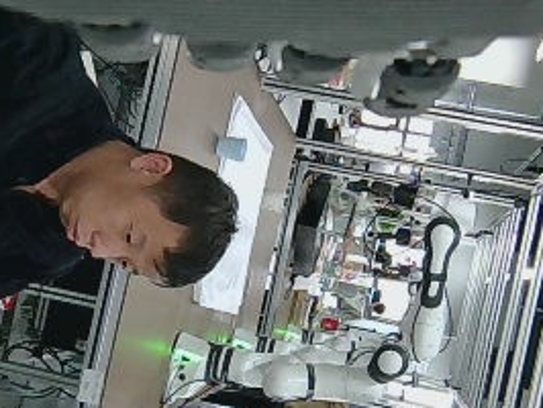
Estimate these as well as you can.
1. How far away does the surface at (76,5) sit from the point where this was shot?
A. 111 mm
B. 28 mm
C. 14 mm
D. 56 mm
A
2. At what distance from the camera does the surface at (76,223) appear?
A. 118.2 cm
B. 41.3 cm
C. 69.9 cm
A
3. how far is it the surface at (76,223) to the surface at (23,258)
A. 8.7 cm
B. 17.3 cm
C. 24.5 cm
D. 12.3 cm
A
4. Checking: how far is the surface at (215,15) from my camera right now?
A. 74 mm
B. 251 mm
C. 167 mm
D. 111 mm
D
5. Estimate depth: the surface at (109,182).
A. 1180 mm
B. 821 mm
A
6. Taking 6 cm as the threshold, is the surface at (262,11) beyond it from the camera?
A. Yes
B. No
A
